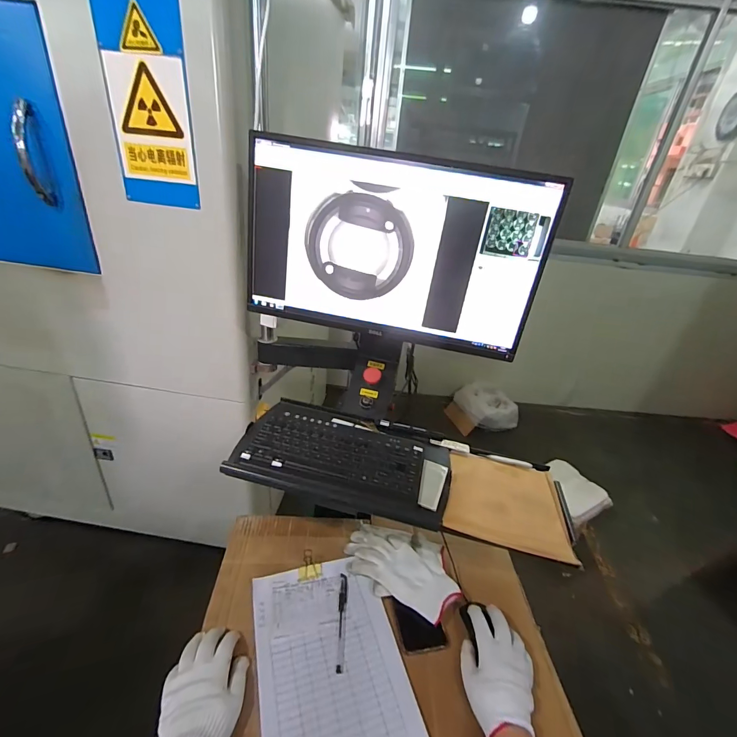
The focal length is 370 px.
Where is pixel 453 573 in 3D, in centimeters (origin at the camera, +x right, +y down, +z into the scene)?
(16.0, 38.3, 69.1)

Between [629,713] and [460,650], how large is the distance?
100.9 cm

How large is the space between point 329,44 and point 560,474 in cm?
175.6

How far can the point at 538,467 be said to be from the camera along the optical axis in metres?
0.724

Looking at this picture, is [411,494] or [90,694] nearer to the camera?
[411,494]

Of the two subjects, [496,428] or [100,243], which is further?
[496,428]

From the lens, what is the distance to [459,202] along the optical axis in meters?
0.632

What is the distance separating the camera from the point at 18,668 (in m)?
1.140

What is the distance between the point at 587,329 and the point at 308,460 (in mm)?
2280

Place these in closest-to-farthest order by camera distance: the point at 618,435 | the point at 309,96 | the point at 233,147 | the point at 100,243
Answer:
the point at 233,147
the point at 100,243
the point at 309,96
the point at 618,435

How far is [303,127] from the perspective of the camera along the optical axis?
1.187 meters

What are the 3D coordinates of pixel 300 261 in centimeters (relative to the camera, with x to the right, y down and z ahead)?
(-13.2, -20.8, 71.4)

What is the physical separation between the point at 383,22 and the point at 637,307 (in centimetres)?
188.1

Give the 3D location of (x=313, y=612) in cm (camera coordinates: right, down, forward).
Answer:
(-9.2, 40.8, 61.7)

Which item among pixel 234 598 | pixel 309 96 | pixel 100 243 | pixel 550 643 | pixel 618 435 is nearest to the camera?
pixel 234 598

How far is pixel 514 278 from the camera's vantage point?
66.3cm

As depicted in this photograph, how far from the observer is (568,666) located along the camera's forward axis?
4.154 ft

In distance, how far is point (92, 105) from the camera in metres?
0.694

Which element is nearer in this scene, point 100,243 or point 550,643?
point 100,243

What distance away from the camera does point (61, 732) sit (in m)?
1.109

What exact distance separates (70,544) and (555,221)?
5.883ft

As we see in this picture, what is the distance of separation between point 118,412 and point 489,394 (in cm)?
173.0

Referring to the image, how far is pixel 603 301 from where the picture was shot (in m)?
2.179
